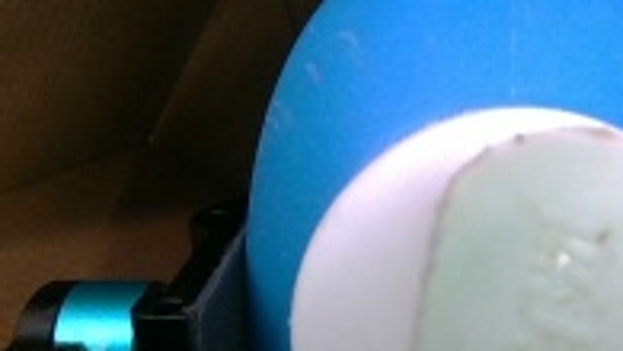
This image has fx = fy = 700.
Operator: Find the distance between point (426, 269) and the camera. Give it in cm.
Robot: 6.0 centimetres
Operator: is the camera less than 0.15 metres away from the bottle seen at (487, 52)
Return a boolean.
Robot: true
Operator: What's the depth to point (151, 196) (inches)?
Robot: 8.0 inches
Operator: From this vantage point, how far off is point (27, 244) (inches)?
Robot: 5.6 inches
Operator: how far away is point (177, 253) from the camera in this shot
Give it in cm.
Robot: 17.9 centimetres
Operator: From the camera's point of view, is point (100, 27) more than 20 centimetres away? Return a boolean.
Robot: false
